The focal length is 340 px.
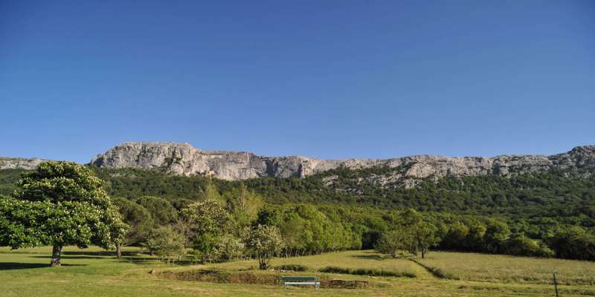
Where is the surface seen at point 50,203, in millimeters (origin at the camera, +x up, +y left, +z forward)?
(-5153, 23239, 31906)

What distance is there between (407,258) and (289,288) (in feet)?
147

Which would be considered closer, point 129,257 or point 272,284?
point 272,284

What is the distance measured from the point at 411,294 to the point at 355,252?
60661 mm

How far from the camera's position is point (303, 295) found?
64.1 feet

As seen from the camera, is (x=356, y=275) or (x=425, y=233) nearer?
(x=356, y=275)

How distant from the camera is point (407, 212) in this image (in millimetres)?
76625

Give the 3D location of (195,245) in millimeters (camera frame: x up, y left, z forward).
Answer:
(-13073, 13674, 45594)

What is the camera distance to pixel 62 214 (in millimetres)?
30188

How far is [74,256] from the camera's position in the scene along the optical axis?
156ft

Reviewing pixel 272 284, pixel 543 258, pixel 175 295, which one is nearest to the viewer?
pixel 175 295

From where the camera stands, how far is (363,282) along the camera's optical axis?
2570 centimetres

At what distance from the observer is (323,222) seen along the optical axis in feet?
242

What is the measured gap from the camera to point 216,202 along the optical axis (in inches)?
2250

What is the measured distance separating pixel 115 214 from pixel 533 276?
4054cm

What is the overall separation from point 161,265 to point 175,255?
7.53 meters

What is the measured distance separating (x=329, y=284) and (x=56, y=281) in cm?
1872

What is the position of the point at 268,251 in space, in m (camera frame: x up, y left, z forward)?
(-11.77, 3.36, 38.69)

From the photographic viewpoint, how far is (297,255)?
229ft

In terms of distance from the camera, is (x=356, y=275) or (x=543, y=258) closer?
(x=356, y=275)

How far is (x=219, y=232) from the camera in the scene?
53.2 metres

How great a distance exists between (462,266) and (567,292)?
721 inches

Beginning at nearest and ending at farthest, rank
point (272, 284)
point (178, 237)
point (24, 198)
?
1. point (272, 284)
2. point (24, 198)
3. point (178, 237)
